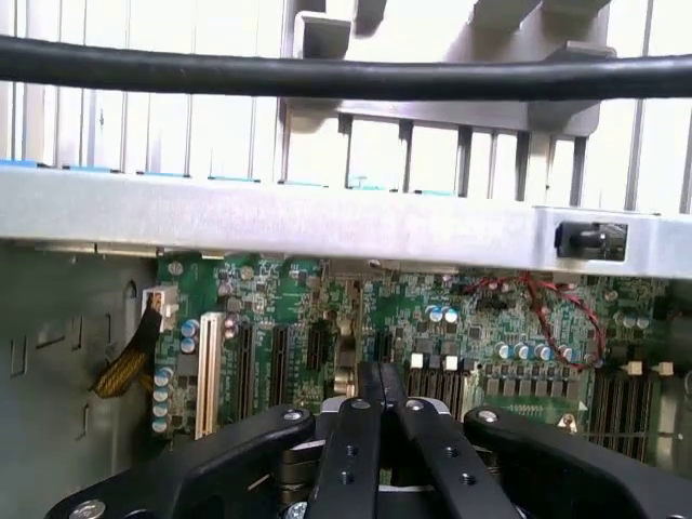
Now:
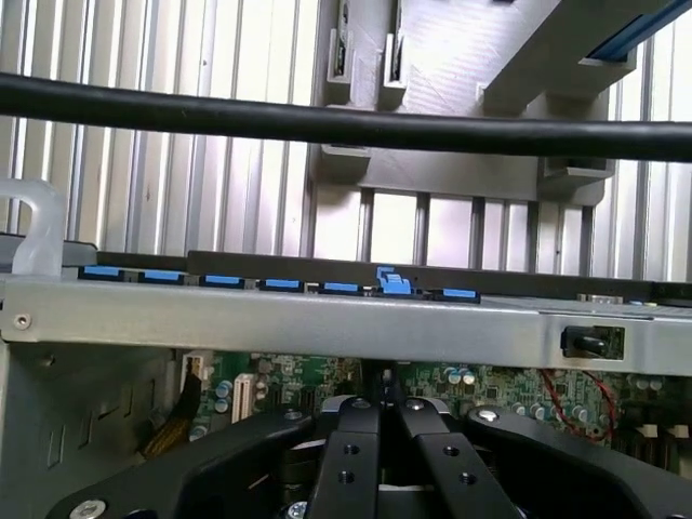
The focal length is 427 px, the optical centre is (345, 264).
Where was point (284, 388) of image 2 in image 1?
[256, 328]
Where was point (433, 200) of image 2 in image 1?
[416, 129]
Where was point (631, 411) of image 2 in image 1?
[617, 350]
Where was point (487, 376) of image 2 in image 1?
[470, 315]
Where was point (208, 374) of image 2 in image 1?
[171, 311]
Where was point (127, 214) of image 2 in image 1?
[79, 140]
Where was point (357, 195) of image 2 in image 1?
[334, 121]
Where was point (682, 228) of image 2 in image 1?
[678, 163]
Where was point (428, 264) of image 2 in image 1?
hidden
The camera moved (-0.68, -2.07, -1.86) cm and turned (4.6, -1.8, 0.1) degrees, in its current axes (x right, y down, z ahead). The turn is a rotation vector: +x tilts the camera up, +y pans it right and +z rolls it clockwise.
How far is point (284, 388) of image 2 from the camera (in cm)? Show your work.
Match in image 1: (256, 328)
Lens distortion: small
With the camera's turn undone = (256, 328) rotated by (-4.6, 1.8, -0.1) degrees = (269, 363)
Shift in y = 363 - 388 = -25 px
Pixels from centre = 363 - 264 = 99 px
Depth = (focal length * move down - pixels from centre * move ahead) / shift = (427 * (-2.07) - 99 * (-1.86)) / (-25) = (-883.89 - (-184.14)) / (-25) = -699.75 / (-25) = 28.0 cm
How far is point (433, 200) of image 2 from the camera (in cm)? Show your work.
Match in image 1: (416, 129)
Lens distortion: small
With the camera's turn undone = (416, 129) rotated by (-4.6, 1.8, -0.1) degrees = (428, 165)
Shift in y = 165 - 200 = -35 px
Pixels from centre = 165 - 264 = -99 px
Depth = (focal length * move down - pixels from centre * move ahead) / shift = (427 * (-2.07) - (-99) * (-1.86)) / (-35) = (-883.89 - 184.14) / (-35) = -1068.03 / (-35) = 30.5 cm
